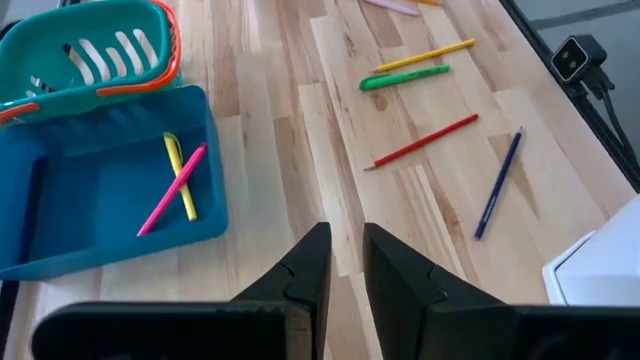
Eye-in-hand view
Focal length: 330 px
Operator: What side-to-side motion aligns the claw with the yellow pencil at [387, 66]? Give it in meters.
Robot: 0.087 m to the right
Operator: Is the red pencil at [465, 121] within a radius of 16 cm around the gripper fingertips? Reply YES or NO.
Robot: NO
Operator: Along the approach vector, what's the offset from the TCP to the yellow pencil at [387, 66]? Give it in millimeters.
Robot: 421 mm
